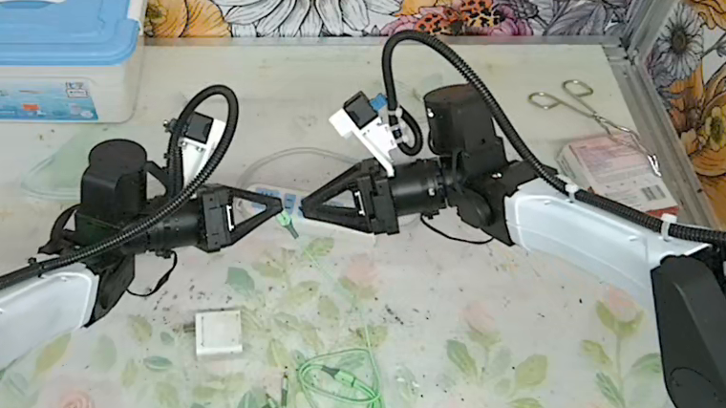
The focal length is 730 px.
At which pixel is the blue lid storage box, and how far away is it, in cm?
(2, 59), 99.1 cm
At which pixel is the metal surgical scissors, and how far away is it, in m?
(573, 90), 1.175 m
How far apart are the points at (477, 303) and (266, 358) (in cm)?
28.4
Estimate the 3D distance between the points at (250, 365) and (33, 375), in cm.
26.3
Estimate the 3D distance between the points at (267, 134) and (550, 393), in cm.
51.8
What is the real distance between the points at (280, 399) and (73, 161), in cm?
46.6
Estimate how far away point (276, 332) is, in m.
0.92
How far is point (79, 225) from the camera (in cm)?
71.6
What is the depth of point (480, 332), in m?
0.91
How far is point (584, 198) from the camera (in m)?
0.61
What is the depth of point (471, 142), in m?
0.73
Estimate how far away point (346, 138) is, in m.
0.79
